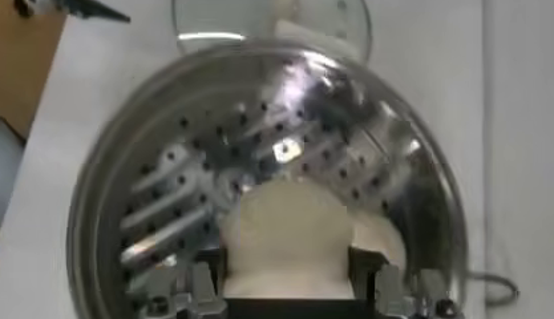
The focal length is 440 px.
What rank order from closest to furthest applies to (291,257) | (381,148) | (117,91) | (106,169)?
(291,257), (106,169), (381,148), (117,91)

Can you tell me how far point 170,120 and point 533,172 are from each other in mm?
449

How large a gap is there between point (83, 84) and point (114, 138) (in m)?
0.247

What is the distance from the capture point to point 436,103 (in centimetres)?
61.8

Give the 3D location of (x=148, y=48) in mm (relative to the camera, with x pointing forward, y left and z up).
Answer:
(546, 164, 141)

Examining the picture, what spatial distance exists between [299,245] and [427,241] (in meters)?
0.168

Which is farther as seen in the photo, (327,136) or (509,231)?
(509,231)

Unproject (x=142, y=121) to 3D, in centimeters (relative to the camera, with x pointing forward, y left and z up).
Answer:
(33.5, 10.4, 2.9)

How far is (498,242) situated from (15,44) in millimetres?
1377

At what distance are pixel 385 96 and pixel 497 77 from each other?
1.249 feet

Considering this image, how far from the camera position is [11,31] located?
129.6 cm

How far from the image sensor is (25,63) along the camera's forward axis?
1.281m

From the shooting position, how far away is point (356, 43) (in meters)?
0.606

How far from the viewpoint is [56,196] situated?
1.576 ft

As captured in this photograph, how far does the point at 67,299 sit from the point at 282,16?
400 mm

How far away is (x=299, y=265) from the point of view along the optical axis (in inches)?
8.72

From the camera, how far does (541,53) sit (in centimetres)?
56.7

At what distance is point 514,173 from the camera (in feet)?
1.885

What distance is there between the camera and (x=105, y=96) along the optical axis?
1.703 ft

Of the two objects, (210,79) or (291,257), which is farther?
(210,79)

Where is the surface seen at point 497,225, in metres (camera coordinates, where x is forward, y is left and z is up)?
(0.586, -0.294, -0.088)

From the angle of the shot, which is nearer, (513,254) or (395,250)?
(395,250)

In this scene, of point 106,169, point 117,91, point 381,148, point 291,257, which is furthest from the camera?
point 117,91
